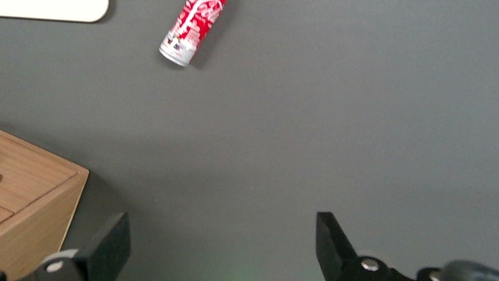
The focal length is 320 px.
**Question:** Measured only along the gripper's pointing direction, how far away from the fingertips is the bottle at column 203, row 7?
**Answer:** Something like 0.337 meters.

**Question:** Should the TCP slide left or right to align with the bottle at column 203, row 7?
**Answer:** My answer: left.

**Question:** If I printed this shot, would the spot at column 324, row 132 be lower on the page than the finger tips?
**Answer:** No.

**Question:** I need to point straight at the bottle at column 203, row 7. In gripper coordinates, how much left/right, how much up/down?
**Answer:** You'd move 0.045 meters left and 0.162 meters up.

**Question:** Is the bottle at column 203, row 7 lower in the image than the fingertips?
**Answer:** No.

